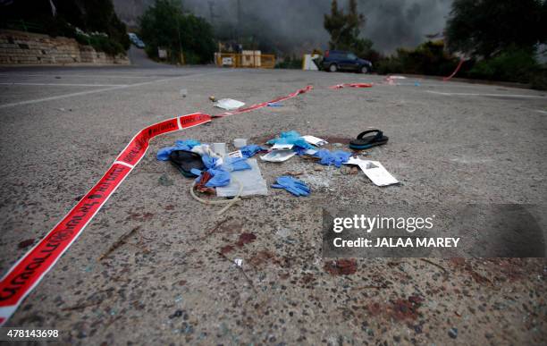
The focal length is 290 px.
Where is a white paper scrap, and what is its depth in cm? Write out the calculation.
Position in the image: (374, 172)
Opposite edges: (349, 157), (395, 183)
Size in pixels = √((395 − 349)² + (183 − 157)²) = 53 px
Real size ≈ 22.4 cm
Distance = focal length × real size / size in pixels = 290 × 22.4 / 53 = 122.6 cm
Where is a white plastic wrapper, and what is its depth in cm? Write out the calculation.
Position in the image: (247, 181)
Opposite edges: (216, 193), (261, 176)
Size in pixels = √((261 − 216)² + (193 − 176)²) = 48 px
Real size ≈ 19.1 cm
Distance = focal length × real size / size in pixels = 290 × 19.1 / 48 = 115.4 cm
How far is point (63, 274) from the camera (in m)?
0.789
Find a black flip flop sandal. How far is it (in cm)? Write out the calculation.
Position in the image: (368, 139)
Opposite edges: (349, 145), (388, 137)
Size in pixels = √((388 − 349)² + (145 − 137)²) = 40 px
Real size ≈ 20.8 cm
Distance = focal length × real size / size in pixels = 290 × 20.8 / 40 = 150.8 cm
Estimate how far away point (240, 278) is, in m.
0.797
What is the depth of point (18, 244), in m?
0.864
